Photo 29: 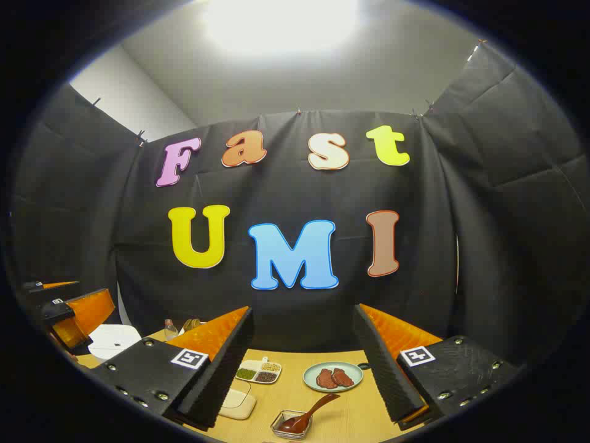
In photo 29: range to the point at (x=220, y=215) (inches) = 32.7
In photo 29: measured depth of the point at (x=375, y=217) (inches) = 31.0
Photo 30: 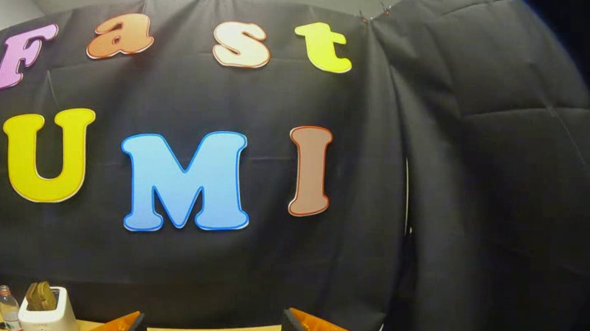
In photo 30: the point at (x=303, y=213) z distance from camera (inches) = 31.8
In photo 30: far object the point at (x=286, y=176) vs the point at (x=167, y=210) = point at (x=286, y=176)
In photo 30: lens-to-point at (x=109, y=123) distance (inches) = 24.1
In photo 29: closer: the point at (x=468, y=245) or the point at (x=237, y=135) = point at (x=468, y=245)
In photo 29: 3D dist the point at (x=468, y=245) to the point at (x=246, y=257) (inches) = 37.5
